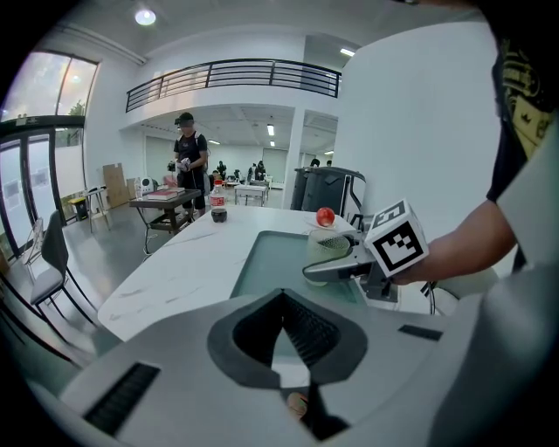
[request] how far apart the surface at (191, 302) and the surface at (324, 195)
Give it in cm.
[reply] 141.2 centimeters
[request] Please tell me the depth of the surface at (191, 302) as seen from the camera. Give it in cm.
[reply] 18.2 centimeters
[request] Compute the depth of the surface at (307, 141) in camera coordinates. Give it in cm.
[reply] 448.3 centimeters
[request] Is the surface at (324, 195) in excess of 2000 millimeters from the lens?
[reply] no
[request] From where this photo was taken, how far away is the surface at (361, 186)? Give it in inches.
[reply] 54.3 inches
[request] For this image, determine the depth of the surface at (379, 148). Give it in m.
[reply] 1.265 meters
